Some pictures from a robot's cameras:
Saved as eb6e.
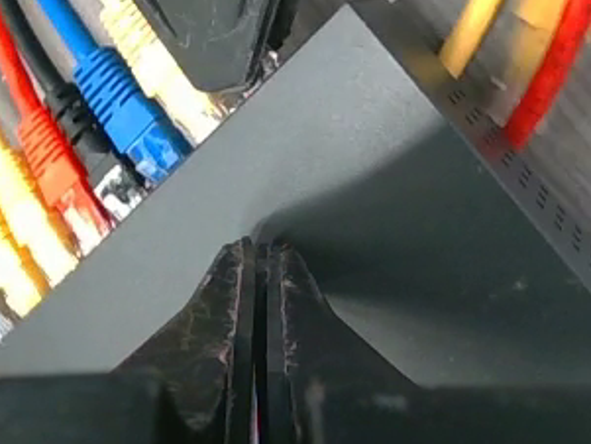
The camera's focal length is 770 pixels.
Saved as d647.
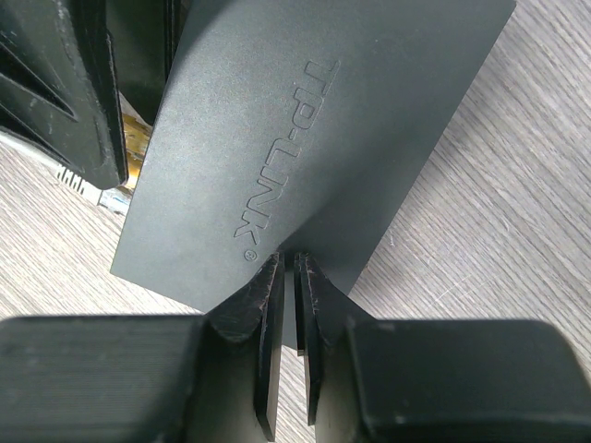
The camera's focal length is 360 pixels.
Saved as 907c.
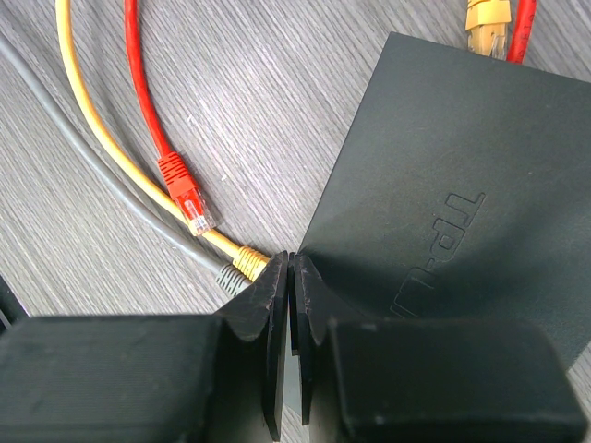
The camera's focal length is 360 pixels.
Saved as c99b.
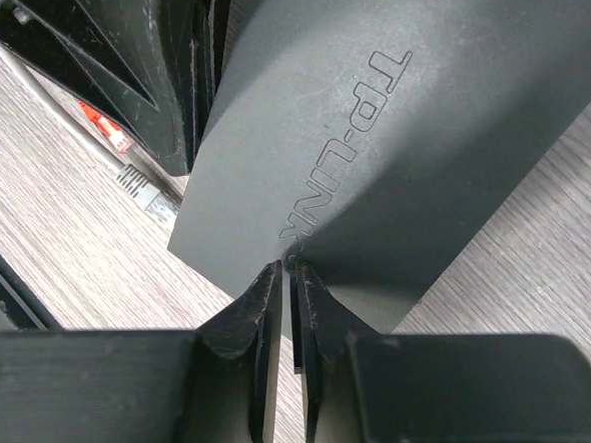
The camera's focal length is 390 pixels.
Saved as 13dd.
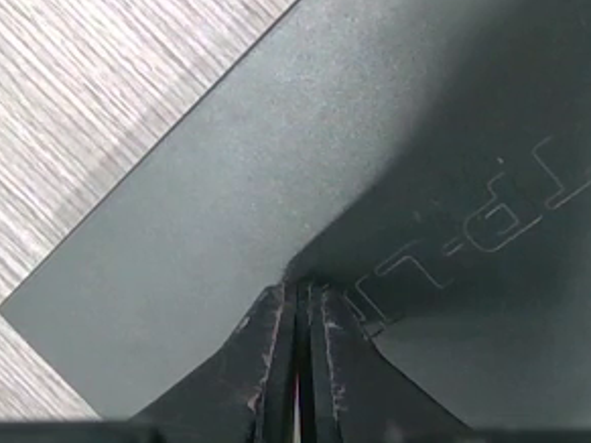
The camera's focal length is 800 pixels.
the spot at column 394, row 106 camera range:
13 cm
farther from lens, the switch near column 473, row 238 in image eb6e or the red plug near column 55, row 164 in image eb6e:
The red plug
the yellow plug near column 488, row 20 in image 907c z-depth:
13 cm
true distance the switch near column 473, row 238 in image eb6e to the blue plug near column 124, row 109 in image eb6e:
9 cm
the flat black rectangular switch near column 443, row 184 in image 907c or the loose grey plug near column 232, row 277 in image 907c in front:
The flat black rectangular switch
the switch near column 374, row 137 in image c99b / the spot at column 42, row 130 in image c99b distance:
20 cm
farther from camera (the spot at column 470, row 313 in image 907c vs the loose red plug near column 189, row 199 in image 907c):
The loose red plug near column 189, row 199 in image 907c
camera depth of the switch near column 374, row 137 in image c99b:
13 cm
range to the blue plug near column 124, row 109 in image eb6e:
18 cm
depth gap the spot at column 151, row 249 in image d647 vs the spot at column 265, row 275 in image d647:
3 cm
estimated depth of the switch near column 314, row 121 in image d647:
13 cm
